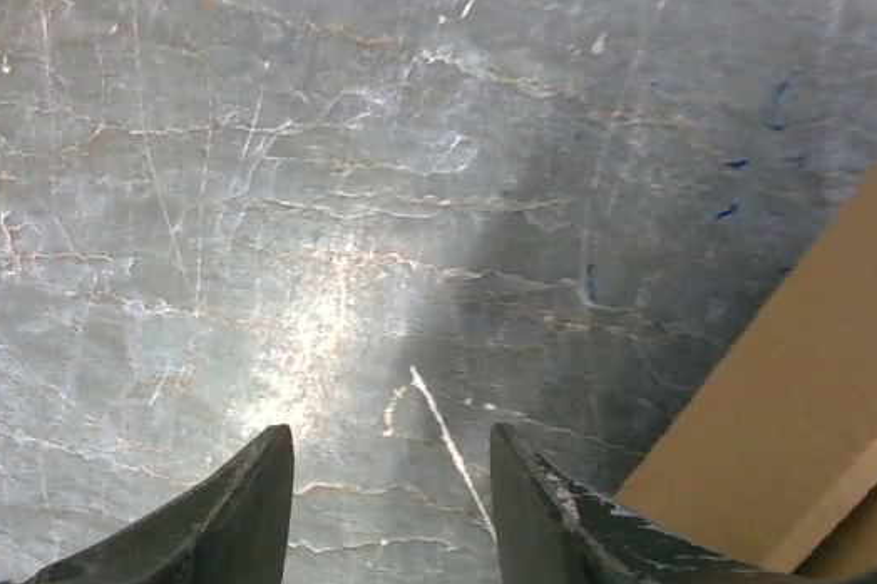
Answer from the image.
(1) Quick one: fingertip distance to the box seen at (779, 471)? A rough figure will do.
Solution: 8cm
